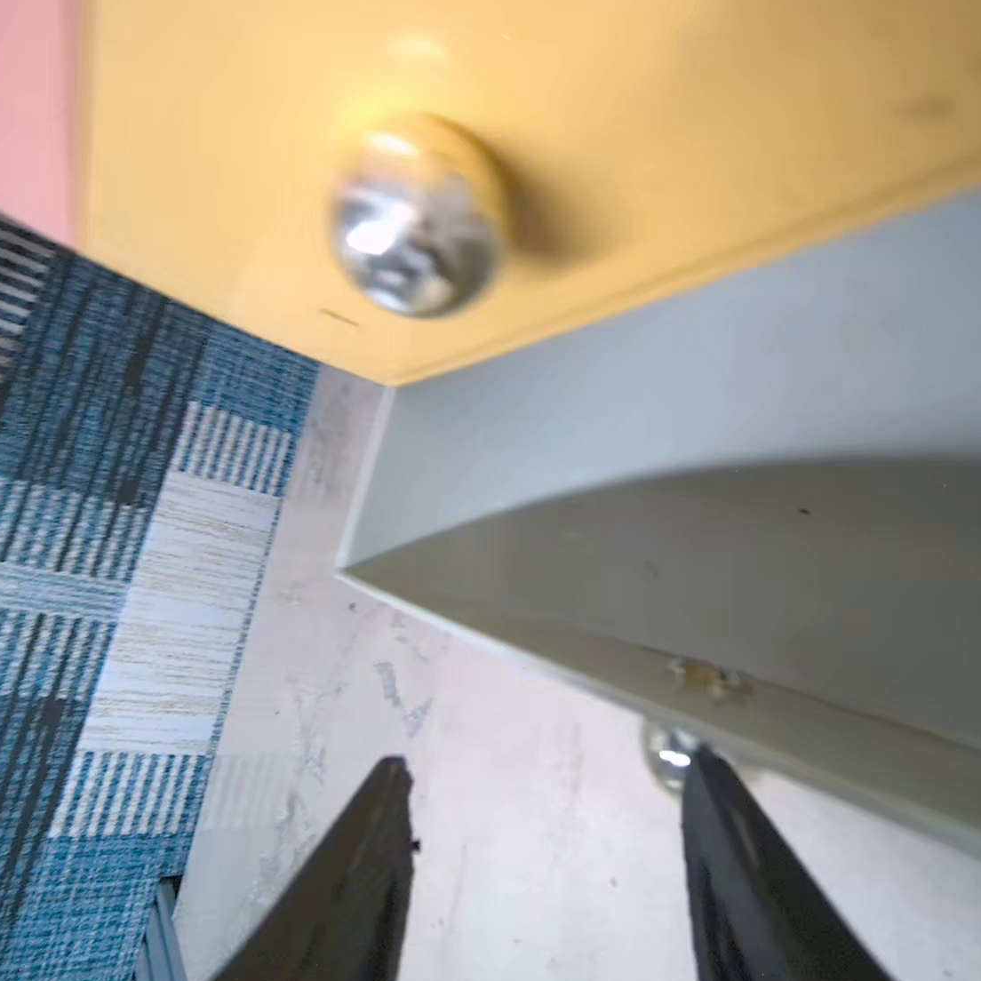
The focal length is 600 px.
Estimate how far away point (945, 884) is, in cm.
12.7
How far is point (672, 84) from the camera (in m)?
0.06
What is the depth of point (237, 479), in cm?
65.6
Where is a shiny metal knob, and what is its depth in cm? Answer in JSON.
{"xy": [418, 198], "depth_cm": 6.4}
